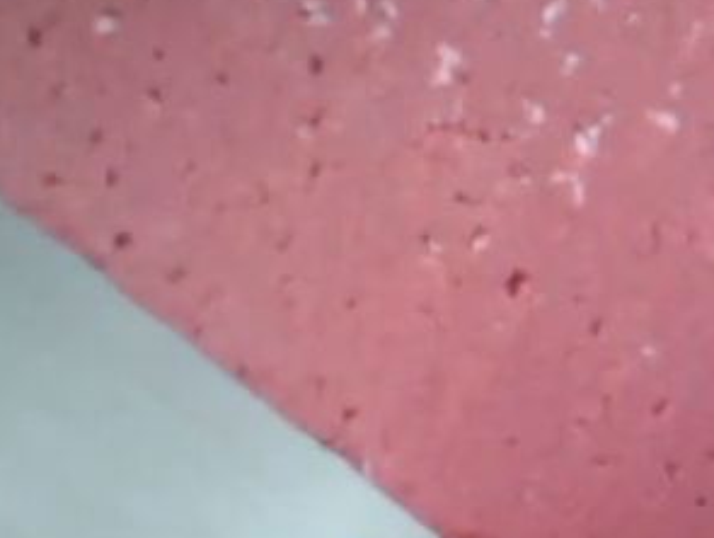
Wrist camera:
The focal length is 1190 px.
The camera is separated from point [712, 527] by 11.4 centimetres.
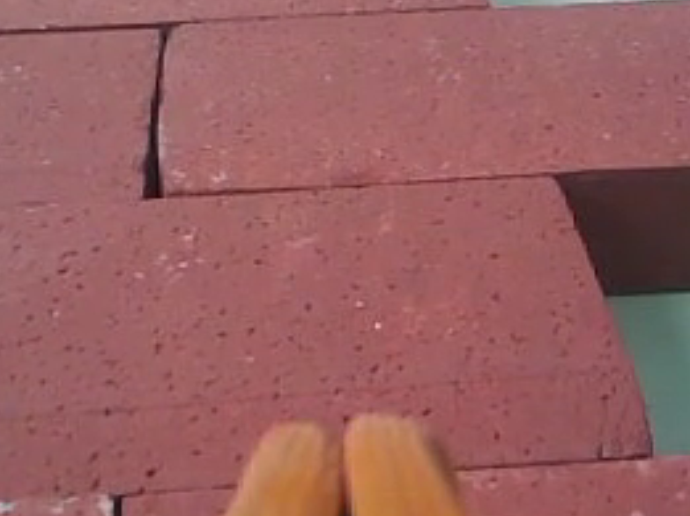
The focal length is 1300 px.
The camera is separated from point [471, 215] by 38.5 centimetres.
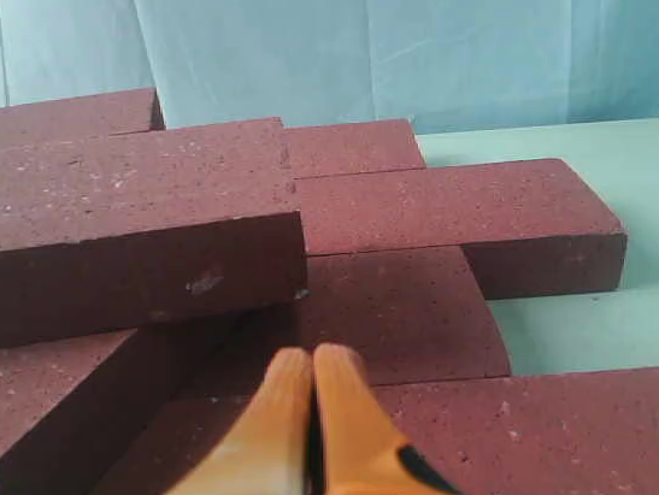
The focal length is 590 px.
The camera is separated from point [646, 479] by 25.2 centimetres.
